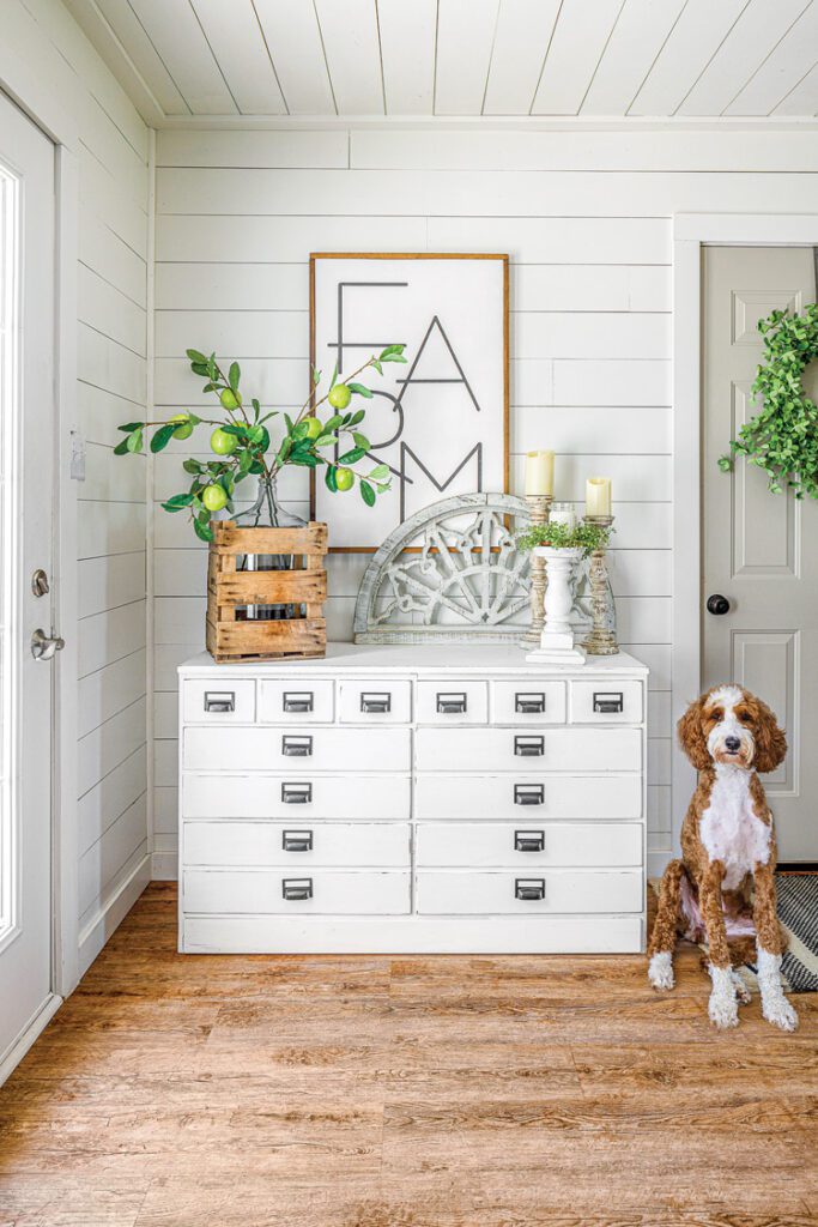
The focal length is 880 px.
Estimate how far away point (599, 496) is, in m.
2.709
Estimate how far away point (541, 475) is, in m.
2.697
